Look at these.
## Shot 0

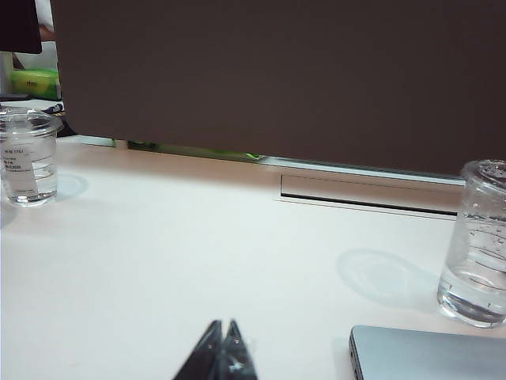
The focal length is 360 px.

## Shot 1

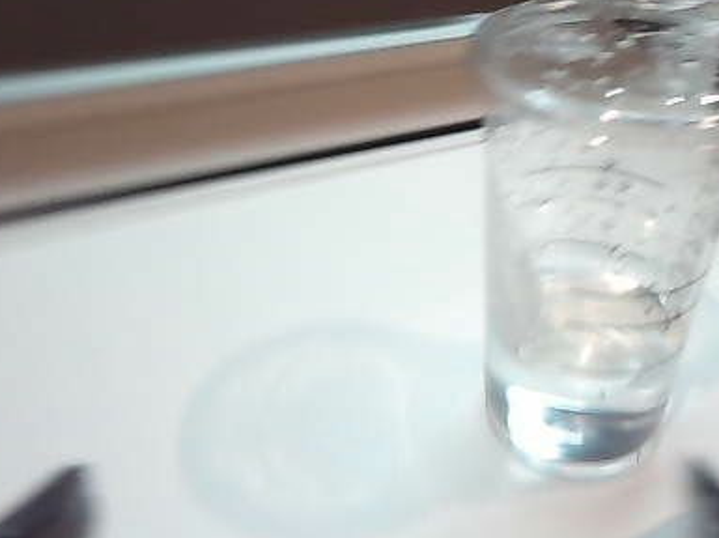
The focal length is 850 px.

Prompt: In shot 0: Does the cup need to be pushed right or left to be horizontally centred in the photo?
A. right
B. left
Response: A

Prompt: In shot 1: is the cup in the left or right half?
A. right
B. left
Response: A

